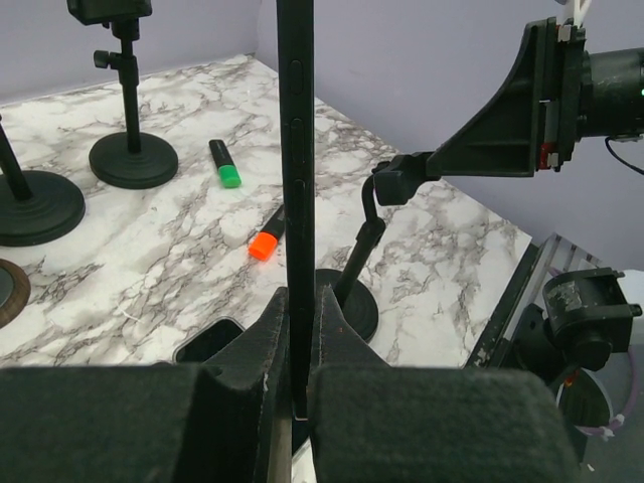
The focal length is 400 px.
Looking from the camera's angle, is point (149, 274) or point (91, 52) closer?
point (149, 274)

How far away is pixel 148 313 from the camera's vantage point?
1.334 feet

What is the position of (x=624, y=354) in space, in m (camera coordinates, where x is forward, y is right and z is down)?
(0.556, 0.426, 0.154)

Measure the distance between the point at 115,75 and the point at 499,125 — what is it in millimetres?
680

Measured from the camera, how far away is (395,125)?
0.79 meters

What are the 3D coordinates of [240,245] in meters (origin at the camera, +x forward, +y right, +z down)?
(0.503, -0.108, -0.002)

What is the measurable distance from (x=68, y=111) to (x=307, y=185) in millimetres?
650

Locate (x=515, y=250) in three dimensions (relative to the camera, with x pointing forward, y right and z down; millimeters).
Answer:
(657, 319, 6)

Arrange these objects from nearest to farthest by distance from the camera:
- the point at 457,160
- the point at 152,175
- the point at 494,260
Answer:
the point at 457,160 < the point at 152,175 < the point at 494,260

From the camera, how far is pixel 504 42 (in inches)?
23.74

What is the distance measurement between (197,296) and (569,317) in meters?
0.39

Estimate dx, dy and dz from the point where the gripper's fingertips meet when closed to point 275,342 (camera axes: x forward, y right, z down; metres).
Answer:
(-0.057, -0.005, 0.004)

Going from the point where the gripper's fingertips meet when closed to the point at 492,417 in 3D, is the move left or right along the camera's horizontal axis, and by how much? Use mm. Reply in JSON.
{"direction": "right", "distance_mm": 20}

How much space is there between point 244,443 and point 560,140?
278mm

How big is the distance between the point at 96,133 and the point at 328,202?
0.36 metres

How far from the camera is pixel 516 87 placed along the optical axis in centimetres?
23.7

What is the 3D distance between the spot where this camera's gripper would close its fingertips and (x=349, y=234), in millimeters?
425

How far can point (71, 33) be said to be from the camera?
0.59 m

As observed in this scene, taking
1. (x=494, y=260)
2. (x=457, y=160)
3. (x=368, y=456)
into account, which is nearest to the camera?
(x=368, y=456)

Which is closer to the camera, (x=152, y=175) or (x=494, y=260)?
(x=152, y=175)

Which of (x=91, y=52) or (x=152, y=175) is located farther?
(x=91, y=52)

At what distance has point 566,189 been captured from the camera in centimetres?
66.2

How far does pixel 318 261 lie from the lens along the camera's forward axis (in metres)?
0.52

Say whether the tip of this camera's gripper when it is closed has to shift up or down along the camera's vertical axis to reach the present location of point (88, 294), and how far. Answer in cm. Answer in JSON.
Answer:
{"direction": "down", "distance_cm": 3.0}

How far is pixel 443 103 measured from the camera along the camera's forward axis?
71.2cm

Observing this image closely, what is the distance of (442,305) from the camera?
528 mm

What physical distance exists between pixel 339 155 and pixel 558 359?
45.9cm
